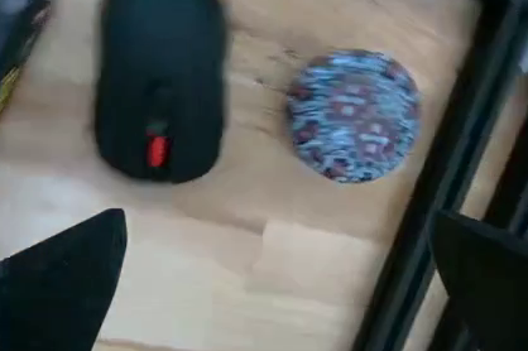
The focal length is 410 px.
The left-right offset of the black computer mouse with respect to the end effector is 50 millimetres to the left.
The black computer mouse sits 175 millimetres from the camera.
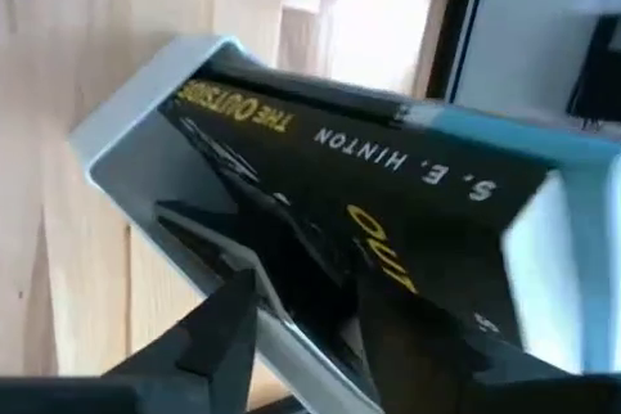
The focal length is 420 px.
The left-right offset of the book at (385, 183) with respect to the end effector is 10 millimetres to the right.
The book at (385, 183) sits 79 millimetres from the camera.
